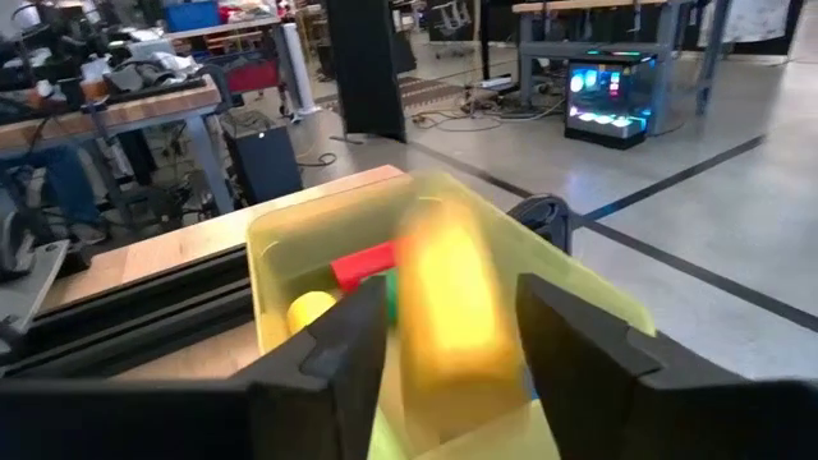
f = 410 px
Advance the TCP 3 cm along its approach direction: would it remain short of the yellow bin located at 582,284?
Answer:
Yes.
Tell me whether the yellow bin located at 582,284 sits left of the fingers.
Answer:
No.
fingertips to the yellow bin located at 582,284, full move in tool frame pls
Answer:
Right: 5.9 cm; down: 2.3 cm; forward: 4.9 cm.
